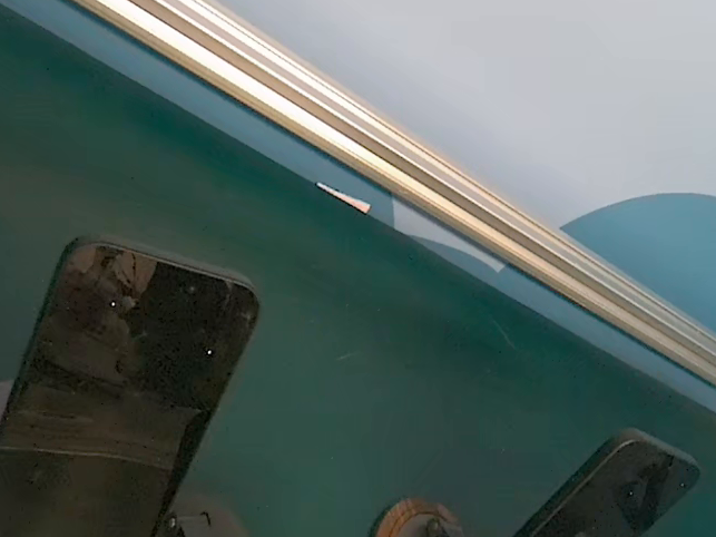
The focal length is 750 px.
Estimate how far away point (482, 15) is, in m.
0.475
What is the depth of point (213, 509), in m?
0.388
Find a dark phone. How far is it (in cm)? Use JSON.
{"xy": [144, 325], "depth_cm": 25.7}
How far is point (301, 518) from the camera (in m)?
0.422
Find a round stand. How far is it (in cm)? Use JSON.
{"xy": [403, 525], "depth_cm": 45.4}
